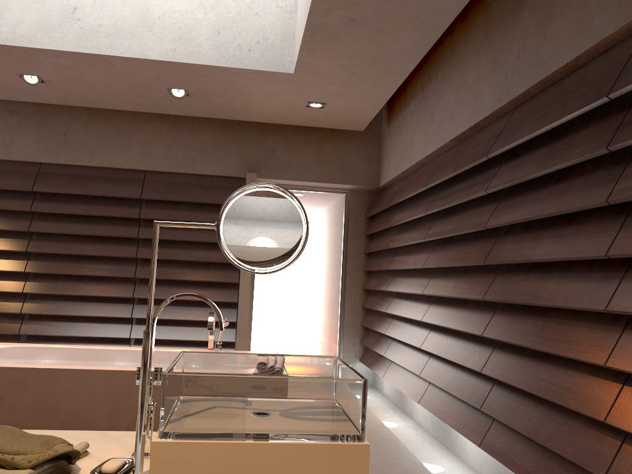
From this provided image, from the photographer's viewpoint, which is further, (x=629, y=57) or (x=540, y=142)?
(x=540, y=142)

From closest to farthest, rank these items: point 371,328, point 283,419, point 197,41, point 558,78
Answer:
point 283,419 → point 558,78 → point 197,41 → point 371,328

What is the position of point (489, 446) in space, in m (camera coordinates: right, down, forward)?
(0.86, 1.04, 2.73)

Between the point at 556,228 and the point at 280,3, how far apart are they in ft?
8.78

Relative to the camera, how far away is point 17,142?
5.19m

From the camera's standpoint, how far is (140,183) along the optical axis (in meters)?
5.32

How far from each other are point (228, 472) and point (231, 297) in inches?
169

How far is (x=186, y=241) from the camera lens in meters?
5.36

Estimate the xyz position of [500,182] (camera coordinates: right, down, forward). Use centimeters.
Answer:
(94, -28, 278)

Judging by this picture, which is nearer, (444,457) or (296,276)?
(444,457)

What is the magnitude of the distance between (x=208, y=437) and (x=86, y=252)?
4.52m

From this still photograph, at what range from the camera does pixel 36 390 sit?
275 centimetres

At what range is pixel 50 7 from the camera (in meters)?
3.79

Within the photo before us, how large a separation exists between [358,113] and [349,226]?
4.56 feet

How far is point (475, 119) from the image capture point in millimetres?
3300

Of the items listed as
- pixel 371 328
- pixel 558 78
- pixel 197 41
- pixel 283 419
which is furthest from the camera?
pixel 371 328

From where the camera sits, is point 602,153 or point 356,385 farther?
point 602,153

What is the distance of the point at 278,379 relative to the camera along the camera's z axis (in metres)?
1.09

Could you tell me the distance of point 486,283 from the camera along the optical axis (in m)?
2.94

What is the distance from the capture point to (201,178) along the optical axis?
5457 mm

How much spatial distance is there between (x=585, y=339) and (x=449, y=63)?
2367 millimetres

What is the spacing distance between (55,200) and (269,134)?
2.14 m

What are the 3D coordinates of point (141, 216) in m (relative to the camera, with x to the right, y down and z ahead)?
(-1.67, -0.19, 5.22)
